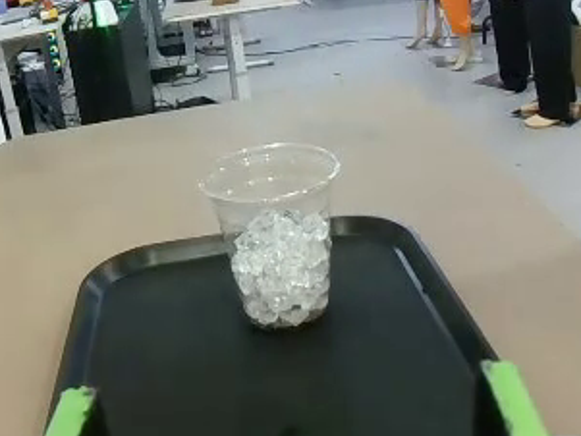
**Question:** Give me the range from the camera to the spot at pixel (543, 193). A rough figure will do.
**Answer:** 2625 mm

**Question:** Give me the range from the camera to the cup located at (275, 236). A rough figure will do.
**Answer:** 425 mm

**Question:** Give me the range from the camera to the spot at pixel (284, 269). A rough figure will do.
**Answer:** 433 mm

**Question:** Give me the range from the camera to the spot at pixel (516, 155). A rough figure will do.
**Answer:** 2990 mm

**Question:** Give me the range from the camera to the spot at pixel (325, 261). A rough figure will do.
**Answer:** 445 mm

